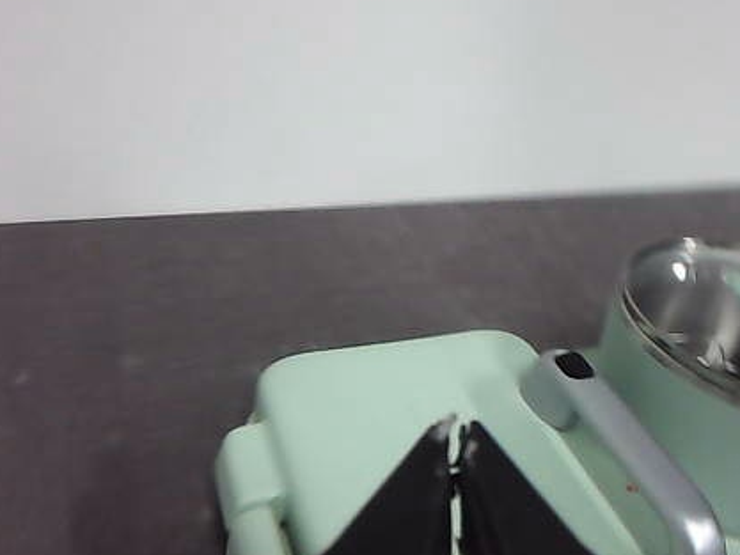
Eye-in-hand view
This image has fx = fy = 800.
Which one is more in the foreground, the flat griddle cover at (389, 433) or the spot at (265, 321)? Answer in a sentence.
In this photo, of the flat griddle cover at (389, 433) and the spot at (265, 321), the one closer to the camera is the flat griddle cover at (389, 433).
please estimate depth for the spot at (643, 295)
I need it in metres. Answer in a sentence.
From where the picture was taken, the spot at (643, 295) is about 0.463 m away.
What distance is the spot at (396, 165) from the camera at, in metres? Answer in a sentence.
The spot at (396, 165) is at a depth of 0.787 m.
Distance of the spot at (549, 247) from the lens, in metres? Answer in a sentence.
The distance between the lens and the spot at (549, 247) is 0.760 m.
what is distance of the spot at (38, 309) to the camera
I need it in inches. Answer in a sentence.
The z-distance from the camera to the spot at (38, 309) is 23.7 in.
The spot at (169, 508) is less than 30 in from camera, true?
yes
